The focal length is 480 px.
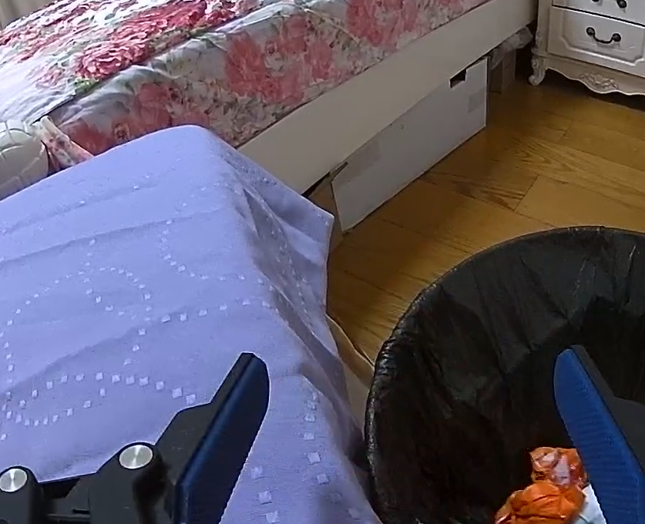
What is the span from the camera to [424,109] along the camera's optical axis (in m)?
1.14

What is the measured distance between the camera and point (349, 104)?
2.938ft

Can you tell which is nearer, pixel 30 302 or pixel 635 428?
pixel 635 428

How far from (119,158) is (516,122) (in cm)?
137.4

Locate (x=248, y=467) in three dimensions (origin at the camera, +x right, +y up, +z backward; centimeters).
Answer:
(-2.6, -6.5, -14.1)

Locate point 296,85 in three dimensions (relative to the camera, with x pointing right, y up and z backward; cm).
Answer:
(-5.2, 29.8, -77.0)

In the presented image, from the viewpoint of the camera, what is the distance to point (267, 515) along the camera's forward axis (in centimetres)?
12.9

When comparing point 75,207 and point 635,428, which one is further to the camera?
point 75,207

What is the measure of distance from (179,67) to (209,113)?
8.9 centimetres

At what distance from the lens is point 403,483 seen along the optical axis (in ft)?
0.73

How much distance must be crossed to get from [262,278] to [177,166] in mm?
120

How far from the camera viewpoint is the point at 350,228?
3.827 ft

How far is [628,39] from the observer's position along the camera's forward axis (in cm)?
119.2

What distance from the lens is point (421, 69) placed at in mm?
1034

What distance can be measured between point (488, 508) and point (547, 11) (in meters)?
1.61

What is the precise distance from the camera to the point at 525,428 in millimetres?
281

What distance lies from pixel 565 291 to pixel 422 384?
114 mm

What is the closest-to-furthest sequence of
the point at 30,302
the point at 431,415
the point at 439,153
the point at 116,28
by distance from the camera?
the point at 30,302, the point at 431,415, the point at 116,28, the point at 439,153

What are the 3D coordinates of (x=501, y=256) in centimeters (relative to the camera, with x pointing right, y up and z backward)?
(11.3, 0.3, -28.5)

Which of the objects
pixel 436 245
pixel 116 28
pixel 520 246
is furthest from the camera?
pixel 436 245

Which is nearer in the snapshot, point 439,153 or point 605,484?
point 605,484

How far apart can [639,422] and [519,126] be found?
149.0cm

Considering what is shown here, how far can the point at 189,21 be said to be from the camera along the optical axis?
0.60m
